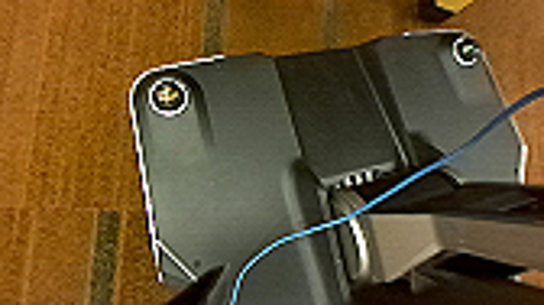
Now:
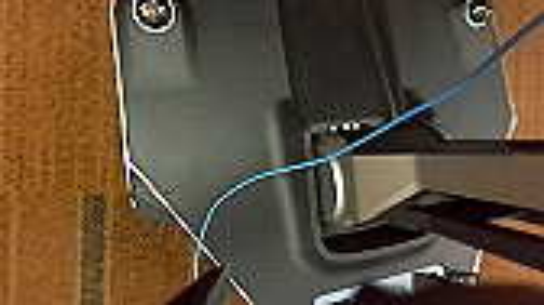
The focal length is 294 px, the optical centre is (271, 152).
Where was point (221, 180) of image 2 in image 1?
[244, 248]
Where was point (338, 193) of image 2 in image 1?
[361, 251]
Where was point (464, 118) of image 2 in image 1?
[473, 153]
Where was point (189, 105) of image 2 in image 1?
[207, 178]
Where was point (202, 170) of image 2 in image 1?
[225, 240]
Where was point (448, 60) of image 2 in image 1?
[447, 99]
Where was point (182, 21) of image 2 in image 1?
[195, 102]
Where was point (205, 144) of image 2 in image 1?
[226, 214]
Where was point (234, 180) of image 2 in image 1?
[257, 247]
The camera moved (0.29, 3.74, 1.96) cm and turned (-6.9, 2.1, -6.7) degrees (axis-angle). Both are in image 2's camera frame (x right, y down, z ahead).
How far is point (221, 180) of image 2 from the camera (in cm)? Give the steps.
Match in image 1: (244, 248)
Lens distortion: small
Corrected for the turn = (244, 248) rotated by (6.9, -2.1, 6.7) degrees = (225, 206)
Shift in y = 206 − 180 = 26 px
Pixels from centre = 206 − 152 = 54 px
Depth = (focal length × move down − pixels from centre × move ahead) ÷ shift = (294 × 3.74 − 54 × 1.96) ÷ 26 = (1099.56 − 105.84) ÷ 26 = 993.72 ÷ 26 = 38.2 cm
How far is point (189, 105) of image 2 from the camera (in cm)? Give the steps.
Match in image 1: (207, 178)
Lens distortion: small
Corrected for the turn = (207, 178) rotated by (6.9, -2.1, 6.7) degrees = (195, 134)
Shift in y = 134 − 105 = 29 px
Pixels from centre = 134 − 152 = -18 px
Depth = (focal length × move down − pixels from centre × move ahead) ÷ shift = (294 × 3.74 − (-18) × 1.96) ÷ 29 = (1099.56 − (-35.28)) ÷ 29 = 1134.84 ÷ 29 = 39.1 cm
